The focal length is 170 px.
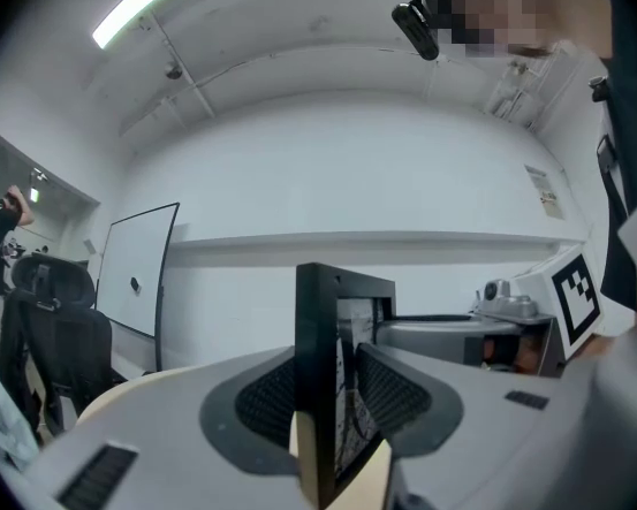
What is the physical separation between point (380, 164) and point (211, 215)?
1218 mm

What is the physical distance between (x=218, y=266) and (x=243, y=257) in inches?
8.50

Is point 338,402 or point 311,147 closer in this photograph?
point 338,402

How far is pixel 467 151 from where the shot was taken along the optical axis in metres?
1.04

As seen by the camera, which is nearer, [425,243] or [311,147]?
[425,243]

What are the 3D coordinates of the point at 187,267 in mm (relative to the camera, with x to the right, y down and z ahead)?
(-1044, 91, 1208)

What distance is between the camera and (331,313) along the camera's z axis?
9.8cm

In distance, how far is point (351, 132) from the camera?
3.917ft

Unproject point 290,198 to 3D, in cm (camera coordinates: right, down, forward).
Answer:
(-17.4, -35.3, 105.9)

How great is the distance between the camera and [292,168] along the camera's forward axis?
3.736 ft

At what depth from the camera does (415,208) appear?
93.6cm

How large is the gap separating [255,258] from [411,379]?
3.863 ft

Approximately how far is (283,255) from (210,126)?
5.856 ft

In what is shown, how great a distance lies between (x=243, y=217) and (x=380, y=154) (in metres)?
1.02

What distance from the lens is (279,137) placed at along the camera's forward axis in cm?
126.9

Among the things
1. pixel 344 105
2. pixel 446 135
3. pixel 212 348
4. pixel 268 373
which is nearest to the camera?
pixel 268 373

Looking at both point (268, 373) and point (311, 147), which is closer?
point (268, 373)

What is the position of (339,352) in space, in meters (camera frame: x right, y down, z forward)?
(0.012, 0.061, 0.098)

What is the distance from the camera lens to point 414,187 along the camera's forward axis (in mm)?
983

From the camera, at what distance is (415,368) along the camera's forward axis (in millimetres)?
67

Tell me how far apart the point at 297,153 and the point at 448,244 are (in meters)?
1.24

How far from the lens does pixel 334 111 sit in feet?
4.31

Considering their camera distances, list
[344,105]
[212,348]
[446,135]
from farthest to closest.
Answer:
1. [344,105]
2. [446,135]
3. [212,348]
